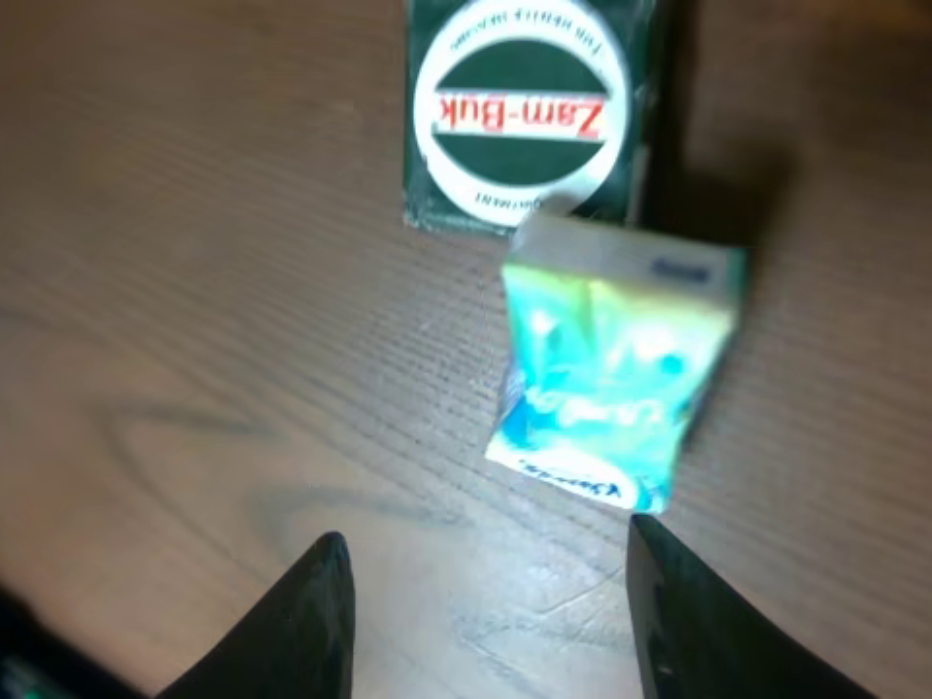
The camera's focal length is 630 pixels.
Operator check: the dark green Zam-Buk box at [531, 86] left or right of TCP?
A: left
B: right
B

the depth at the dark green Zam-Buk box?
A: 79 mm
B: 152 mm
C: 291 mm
B

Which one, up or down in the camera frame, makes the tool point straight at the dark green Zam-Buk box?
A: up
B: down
A

